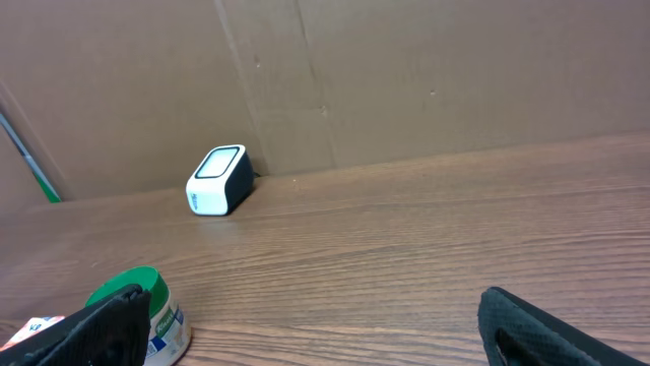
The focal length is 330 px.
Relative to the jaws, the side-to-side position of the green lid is 17.2cm to the left.
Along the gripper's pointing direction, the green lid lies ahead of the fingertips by 17.5cm.
